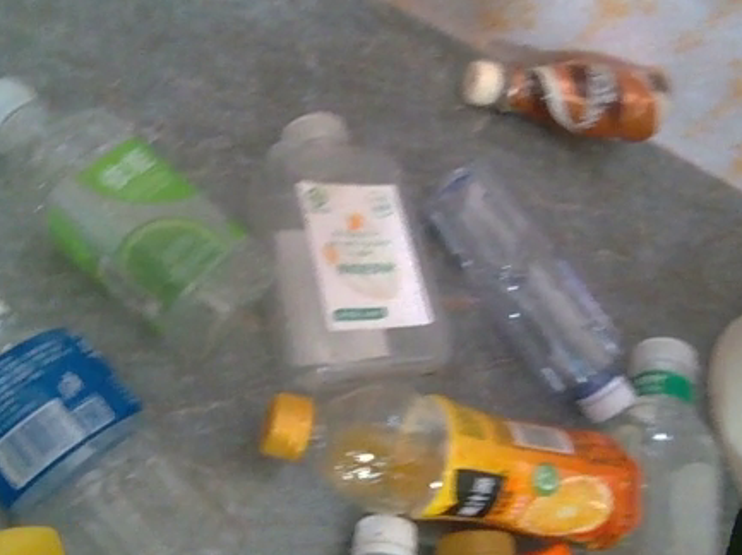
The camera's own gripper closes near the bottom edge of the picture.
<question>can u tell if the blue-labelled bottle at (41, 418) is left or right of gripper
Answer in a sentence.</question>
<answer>The blue-labelled bottle at (41, 418) is positioned to the gripper's left.</answer>
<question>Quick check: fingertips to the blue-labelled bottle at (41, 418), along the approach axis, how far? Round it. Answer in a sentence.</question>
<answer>Along the gripper's pointing direction, the blue-labelled bottle at (41, 418) lies ahead of the fingertips by 13 centimeters.</answer>
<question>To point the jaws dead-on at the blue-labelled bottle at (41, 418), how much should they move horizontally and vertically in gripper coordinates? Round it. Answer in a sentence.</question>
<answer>In the tool frame, pointing the fingers straight at the blue-labelled bottle at (41, 418) calls for a shift of 13 centimeters to the left and 8 centimeters down.</answer>
